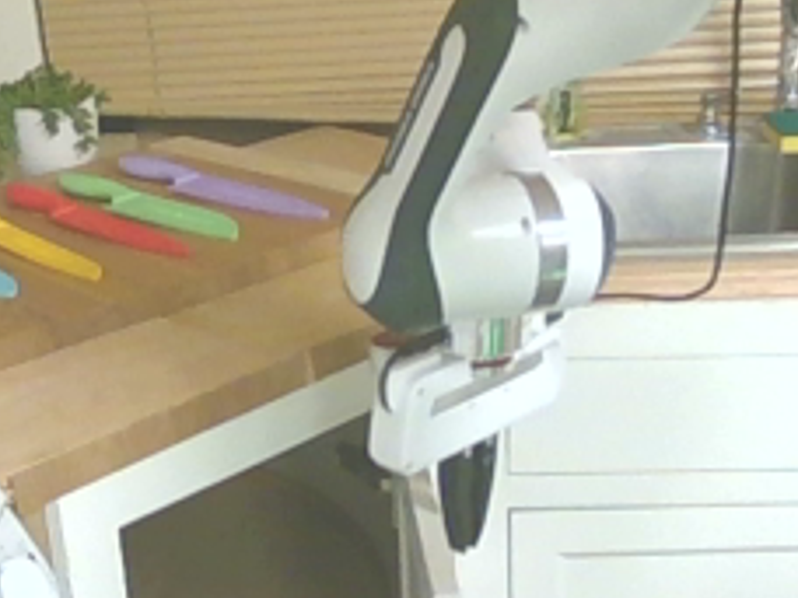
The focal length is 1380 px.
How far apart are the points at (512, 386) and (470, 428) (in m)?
0.05
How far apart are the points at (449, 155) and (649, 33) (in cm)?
13.1
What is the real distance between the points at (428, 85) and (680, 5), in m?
0.15
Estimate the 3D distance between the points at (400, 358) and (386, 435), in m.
0.06
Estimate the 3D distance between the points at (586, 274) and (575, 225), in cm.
3.3
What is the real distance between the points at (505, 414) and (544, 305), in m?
0.18
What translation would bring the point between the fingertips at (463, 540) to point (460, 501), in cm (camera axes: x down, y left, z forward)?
-3.4, 0.7, -2.9
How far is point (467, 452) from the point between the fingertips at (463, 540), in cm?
8.7
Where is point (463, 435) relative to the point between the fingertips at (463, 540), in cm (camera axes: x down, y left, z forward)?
-8.9, 0.9, -6.7
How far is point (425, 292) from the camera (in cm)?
86.7
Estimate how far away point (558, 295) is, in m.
0.90
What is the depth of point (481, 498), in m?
1.09
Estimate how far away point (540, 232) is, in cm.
88.5
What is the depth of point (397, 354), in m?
0.98
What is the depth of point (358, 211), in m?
0.90
